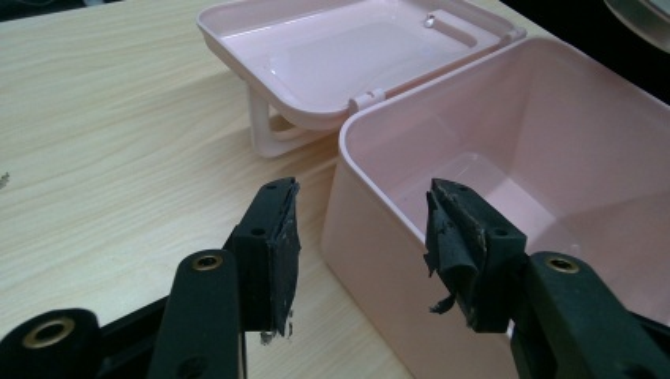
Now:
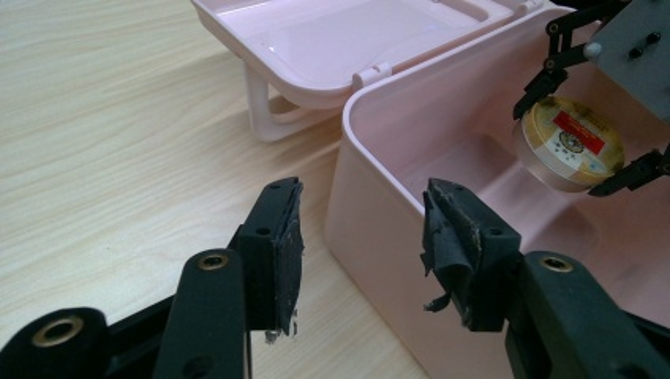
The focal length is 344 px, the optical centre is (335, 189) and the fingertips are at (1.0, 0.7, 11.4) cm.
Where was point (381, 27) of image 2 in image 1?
[376, 52]
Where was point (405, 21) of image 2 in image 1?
[399, 46]
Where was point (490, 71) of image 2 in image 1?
[479, 95]
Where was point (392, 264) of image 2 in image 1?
[386, 275]
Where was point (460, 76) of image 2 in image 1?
[450, 100]
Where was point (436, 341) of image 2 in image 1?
[430, 350]
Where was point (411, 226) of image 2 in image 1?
[403, 240]
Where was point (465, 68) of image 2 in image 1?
[454, 93]
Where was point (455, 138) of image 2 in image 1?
[446, 156]
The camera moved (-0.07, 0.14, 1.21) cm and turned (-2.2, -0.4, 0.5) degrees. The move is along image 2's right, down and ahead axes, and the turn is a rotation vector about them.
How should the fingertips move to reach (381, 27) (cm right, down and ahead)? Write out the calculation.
Same point in image 1: (376, 52)
Lens distortion: small
Corrected for the turn = (376, 52) rotated by (2.2, 0.4, -0.5) degrees = (378, 36)
Disparity in y = 36 - 27 = 9 px, too small to triangulate
Estimated depth ≈ 26.3 cm
Right of the camera = (x - centre x) × depth / focal length = (381 - 335) × 26.3 / 344 = 3.5 cm
Down from the camera = (y - centre y) × depth / focal length = (27 - 189) × 26.3 / 344 = -12.4 cm
From the fingertips = (right, down, depth) - fingertips = (3.5, -12.4, 26.3) - (1.0, 0.7, 11.4) = (2.5, -13.1, 14.9) cm
Is that point where the fingertips would close? no
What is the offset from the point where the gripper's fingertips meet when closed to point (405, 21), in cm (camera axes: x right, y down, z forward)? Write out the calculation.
Same point in image 1: (399, 46)
Lens distortion: small
Corrected for the turn = (399, 46) rotated by (2.2, 0.4, -0.5) degrees = (401, 29)
Disparity in y = 29 - 21 = 8 px, too small to triangulate
Estimated depth ≈ 27.1 cm
Right of the camera ≈ 5.6 cm
Down from the camera ≈ -13.4 cm
From the fingertips = (right, down, depth) - fingertips = (5.6, -13.4, 27.1) - (1.0, 0.7, 11.4) = (4.6, -14.1, 15.7) cm
Is that point where the fingertips would close? no
